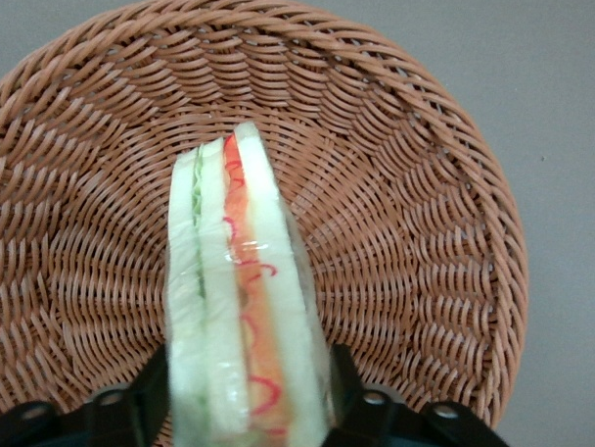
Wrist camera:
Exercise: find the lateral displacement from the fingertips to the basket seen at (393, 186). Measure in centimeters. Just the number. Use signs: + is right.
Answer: 7.5
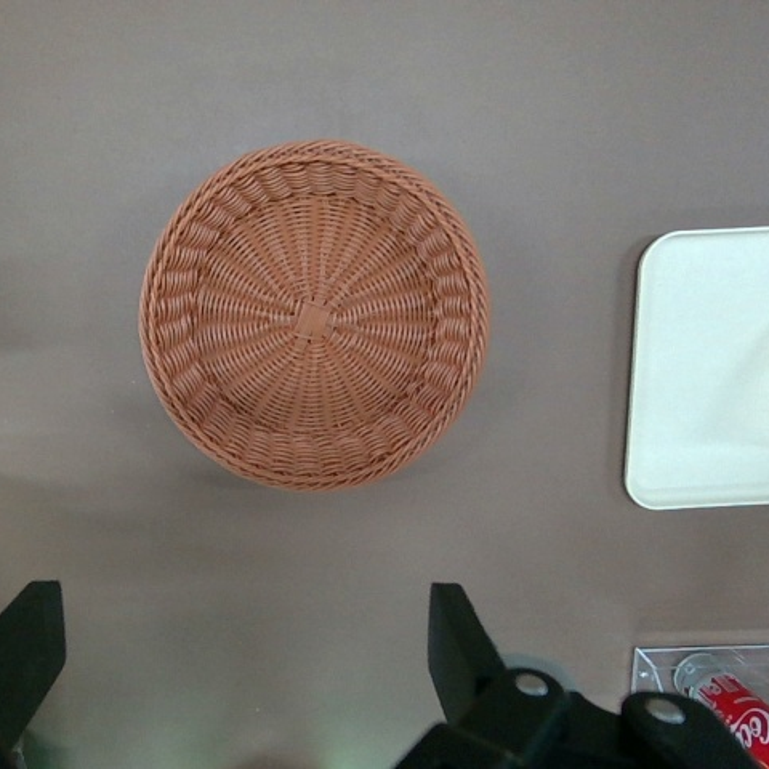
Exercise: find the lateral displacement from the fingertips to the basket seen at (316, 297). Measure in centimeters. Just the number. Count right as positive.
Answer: 3.1
